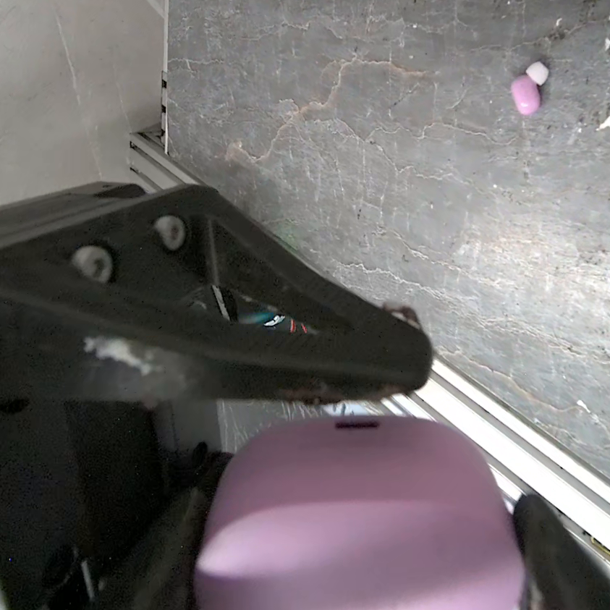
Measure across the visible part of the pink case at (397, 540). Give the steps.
Actual size ≈ 5.2 cm
Edge pixels: (204, 540), (515, 540)
Size in pixels = 515 - 204 = 311 px
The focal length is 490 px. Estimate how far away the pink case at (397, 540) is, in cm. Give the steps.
Depth = focal length × actual size / size in pixels = 490 × 5.2 / 311 = 8.2 cm
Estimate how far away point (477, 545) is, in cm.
8.1
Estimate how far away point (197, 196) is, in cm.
11.6
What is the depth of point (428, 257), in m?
0.368
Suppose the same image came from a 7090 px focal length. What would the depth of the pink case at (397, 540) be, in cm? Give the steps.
Depth = focal length × actual size / size in pixels = 7090 × 5.2 / 311 = 118.5 cm
